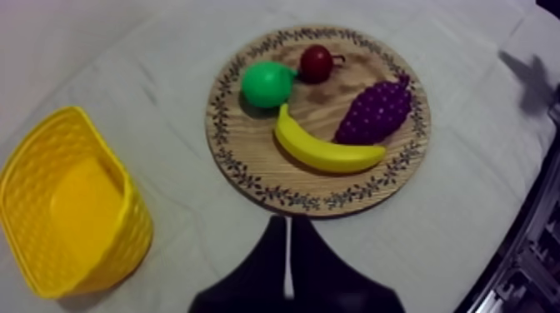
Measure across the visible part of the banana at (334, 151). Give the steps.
True span ~ 13.3 cm
Endpoints: (275, 125), (370, 167)
Apparent span = sqrt((370 - 275)**2 + (167 - 125)**2) = 104 px
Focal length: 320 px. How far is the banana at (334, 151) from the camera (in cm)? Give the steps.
Distance = focal length * true span / apparent span = 320 * 13.3 / 104 = 40.9 cm
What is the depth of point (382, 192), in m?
0.393
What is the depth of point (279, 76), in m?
0.423
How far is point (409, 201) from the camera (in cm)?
39.7
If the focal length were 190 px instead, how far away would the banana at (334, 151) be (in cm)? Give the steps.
Distance = focal length * true span / apparent span = 190 * 13.3 / 104 = 24.3 cm
